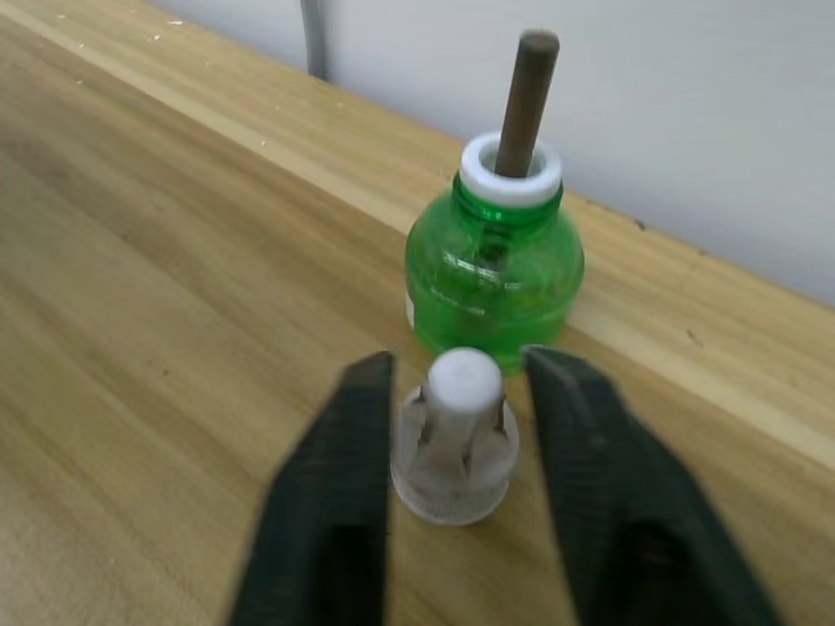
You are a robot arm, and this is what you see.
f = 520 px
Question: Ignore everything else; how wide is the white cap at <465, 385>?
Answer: 0.013 m

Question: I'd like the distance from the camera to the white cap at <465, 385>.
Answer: 0.089 m

